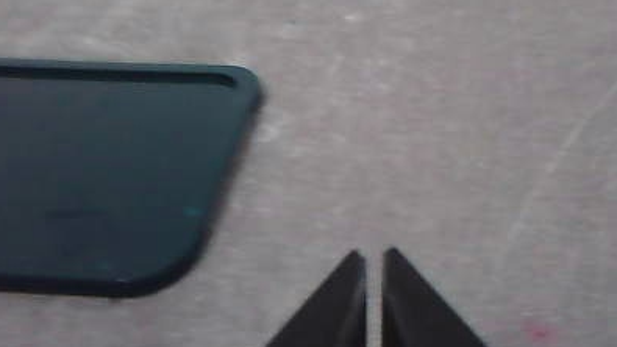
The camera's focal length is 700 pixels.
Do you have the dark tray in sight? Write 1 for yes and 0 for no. 1
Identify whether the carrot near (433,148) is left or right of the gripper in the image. I can't spot any carrot.
